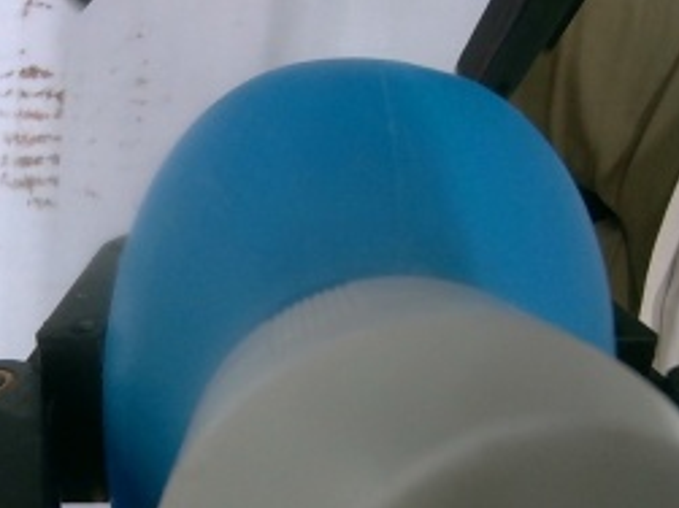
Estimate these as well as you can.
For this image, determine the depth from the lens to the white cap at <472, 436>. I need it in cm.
5.5 cm
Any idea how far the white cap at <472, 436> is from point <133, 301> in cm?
5.3 cm
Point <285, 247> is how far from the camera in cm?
8.1 cm
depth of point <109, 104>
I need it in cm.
28.4 cm
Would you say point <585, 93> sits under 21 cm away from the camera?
no
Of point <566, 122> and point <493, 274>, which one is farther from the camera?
point <566, 122>
